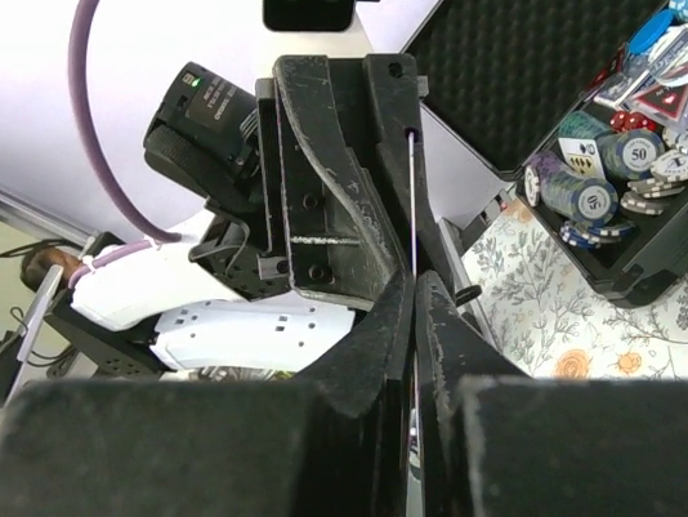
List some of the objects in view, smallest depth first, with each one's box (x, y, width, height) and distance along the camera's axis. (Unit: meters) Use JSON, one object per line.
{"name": "poker chip", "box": [620, 192, 49, 23], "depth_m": 0.430}
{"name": "poker chip", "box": [573, 218, 63, 22], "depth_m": 0.445}

